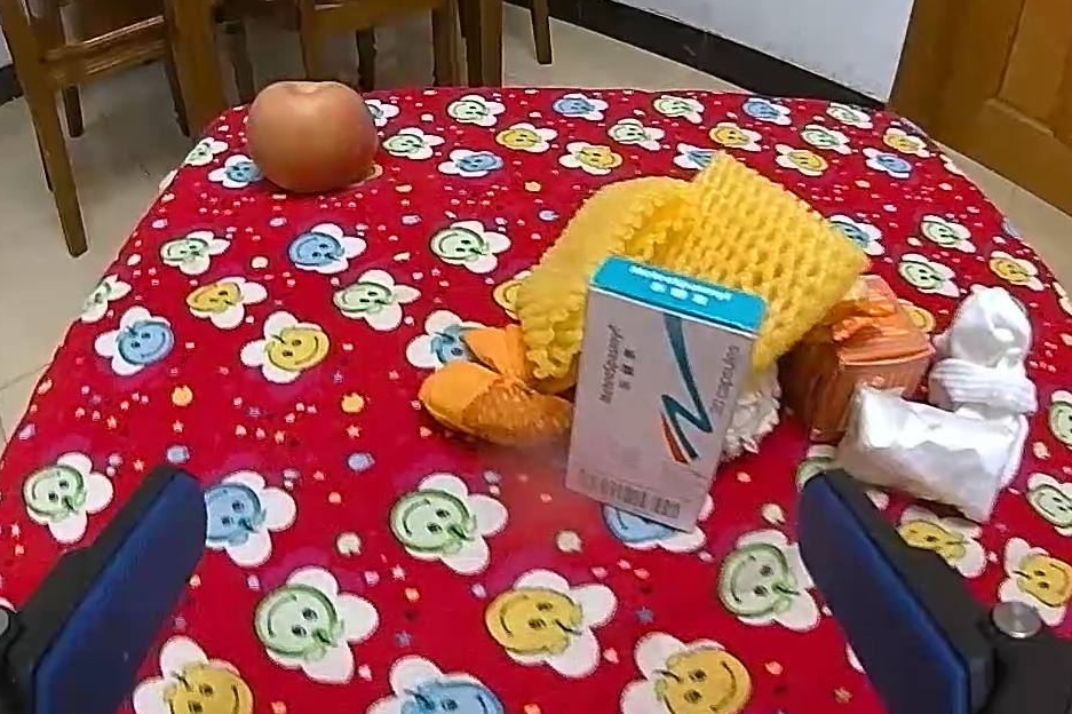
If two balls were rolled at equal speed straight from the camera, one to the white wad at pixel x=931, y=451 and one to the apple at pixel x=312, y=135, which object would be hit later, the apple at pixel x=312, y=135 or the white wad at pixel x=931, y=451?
The apple.

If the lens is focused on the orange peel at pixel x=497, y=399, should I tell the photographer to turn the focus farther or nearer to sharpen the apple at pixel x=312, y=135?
Farther.

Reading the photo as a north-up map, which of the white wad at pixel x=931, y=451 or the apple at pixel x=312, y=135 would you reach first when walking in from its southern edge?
The white wad.

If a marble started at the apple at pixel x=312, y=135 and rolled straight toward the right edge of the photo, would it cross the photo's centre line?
Yes.

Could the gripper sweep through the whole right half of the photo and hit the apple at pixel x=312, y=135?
No.

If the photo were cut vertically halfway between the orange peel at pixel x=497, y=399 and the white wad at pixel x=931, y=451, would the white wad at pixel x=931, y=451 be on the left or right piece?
Right.

